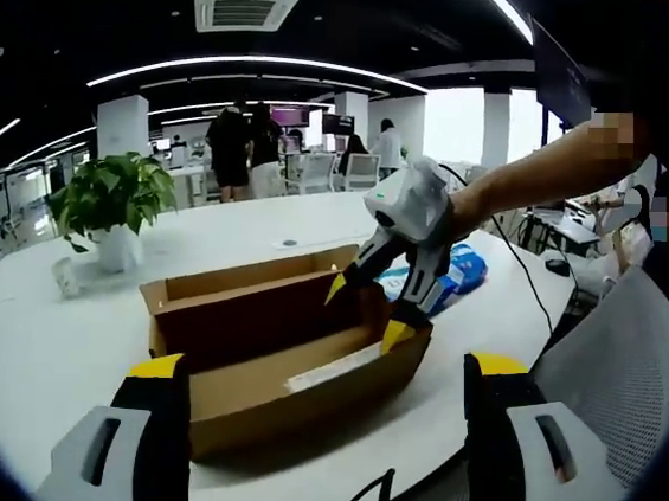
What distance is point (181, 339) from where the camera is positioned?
25.7 centimetres

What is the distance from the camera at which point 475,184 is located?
0.25m

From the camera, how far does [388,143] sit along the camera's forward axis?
3.62m

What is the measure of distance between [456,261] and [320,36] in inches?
171.67

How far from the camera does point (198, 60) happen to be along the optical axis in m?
2.74

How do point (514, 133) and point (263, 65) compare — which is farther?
point (263, 65)

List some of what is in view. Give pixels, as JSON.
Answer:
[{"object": "white desk", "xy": [47, 345]}]

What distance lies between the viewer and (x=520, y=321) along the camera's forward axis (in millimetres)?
369

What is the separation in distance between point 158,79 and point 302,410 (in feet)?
18.69

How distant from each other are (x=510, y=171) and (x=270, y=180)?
297.8 centimetres

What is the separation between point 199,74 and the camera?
353.4 centimetres

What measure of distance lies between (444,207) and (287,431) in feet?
0.89

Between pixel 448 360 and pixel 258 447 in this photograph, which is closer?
pixel 258 447

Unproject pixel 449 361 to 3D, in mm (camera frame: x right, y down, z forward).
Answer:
(164, 158, 305)

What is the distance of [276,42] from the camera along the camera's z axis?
302.0 cm

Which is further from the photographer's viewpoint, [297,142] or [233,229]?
[297,142]

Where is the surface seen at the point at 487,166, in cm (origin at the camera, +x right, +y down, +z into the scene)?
(318.7, -173.5, 430.4)

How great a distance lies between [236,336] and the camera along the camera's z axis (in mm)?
298
